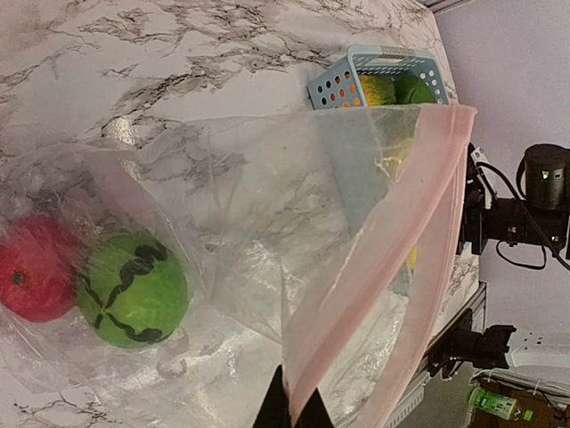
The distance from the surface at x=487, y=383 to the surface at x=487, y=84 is 822 millimetres.
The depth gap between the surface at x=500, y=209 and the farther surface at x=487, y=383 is 356 millimetres.
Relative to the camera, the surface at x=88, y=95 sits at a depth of 206 millimetres.
